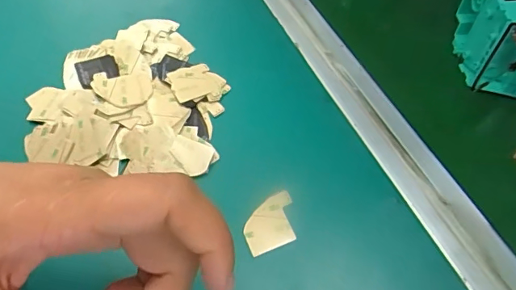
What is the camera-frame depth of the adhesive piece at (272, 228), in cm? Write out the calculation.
Opposite edges: (285, 190), (253, 257)
Real span across the view ≈ 4.7 cm
Apparent span = √((285 − 253)² + (257 − 190)²) = 74 px
Focal length ≈ 450 px
Depth = focal length × real span ÷ apparent span = 450 × 4.7 ÷ 74 = 28.6 cm
